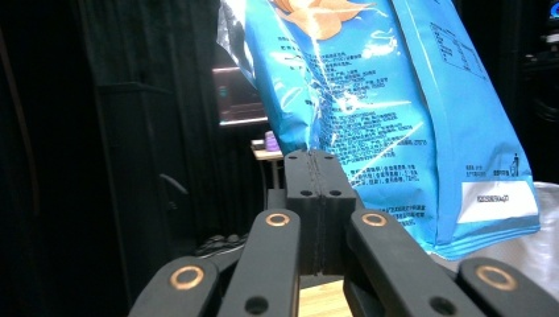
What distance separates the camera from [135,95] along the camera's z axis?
1282mm

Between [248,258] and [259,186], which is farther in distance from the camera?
[259,186]

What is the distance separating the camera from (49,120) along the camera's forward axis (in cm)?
108.9

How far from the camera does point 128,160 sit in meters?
1.301

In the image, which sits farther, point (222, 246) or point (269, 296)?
point (222, 246)

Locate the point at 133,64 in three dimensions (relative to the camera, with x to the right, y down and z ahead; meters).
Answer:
(-0.954, -0.619, 1.861)

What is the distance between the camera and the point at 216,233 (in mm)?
2220

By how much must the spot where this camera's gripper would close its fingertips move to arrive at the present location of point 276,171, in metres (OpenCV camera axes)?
(-0.033, 0.075, 1.815)

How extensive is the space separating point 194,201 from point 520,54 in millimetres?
2098

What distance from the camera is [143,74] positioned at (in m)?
1.886

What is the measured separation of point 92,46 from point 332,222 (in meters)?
2.203

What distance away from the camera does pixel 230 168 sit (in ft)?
7.041

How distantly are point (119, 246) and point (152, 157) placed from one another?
0.413 m

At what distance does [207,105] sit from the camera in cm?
201.9

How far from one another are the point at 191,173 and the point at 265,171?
53.9cm

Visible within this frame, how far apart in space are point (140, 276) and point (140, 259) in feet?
0.282

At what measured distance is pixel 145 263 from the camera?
53.99 inches

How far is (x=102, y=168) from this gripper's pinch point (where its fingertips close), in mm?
1295

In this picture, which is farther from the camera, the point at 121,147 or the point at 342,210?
the point at 121,147

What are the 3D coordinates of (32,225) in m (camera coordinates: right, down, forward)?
(-0.889, 0.238, 1.019)

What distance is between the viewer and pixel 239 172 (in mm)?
2165

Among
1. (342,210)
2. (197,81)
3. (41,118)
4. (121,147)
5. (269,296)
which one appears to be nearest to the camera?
(269,296)

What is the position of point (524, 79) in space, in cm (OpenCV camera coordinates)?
(116.4, -37.5, 135.3)

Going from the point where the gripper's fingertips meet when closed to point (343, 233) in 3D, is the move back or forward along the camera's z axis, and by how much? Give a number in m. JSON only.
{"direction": "back", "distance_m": 0.031}

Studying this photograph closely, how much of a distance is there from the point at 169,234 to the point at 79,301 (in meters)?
0.445

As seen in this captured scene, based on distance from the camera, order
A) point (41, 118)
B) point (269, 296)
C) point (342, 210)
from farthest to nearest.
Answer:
point (41, 118) > point (342, 210) > point (269, 296)

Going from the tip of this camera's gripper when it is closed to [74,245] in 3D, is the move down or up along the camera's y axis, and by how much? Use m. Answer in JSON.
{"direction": "down", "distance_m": 0.354}
